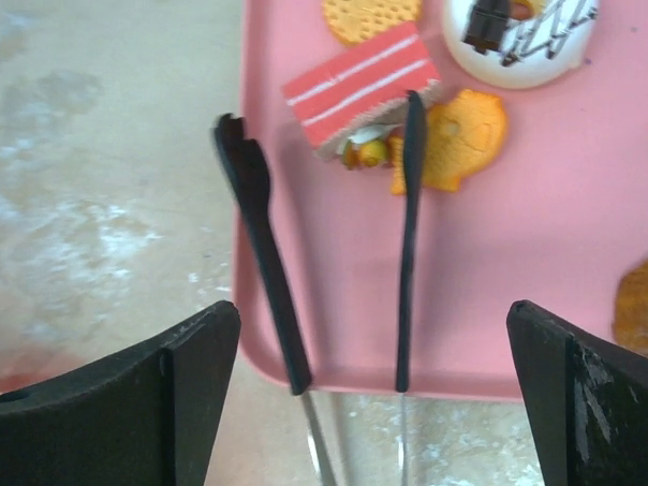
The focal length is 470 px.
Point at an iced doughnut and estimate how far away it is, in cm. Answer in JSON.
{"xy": [515, 53], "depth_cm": 19.6}
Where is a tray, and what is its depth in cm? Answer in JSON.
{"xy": [582, 205], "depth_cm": 22.1}
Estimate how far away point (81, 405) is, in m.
0.071
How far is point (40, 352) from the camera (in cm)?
24.8
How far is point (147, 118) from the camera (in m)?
0.244
